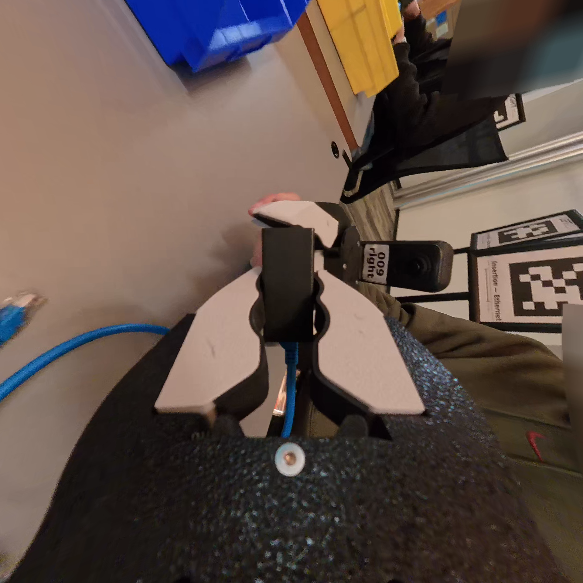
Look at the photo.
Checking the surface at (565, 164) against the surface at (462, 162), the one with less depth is the surface at (462, 162).
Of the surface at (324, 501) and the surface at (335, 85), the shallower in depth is the surface at (324, 501).
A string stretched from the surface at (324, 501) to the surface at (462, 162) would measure 50.4 inches.
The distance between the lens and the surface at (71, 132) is 6.8 inches.
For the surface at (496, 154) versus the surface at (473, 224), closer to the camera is the surface at (496, 154).
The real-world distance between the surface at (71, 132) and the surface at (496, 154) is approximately 50.8 inches.
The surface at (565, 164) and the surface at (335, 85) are 152.9 inches apart.
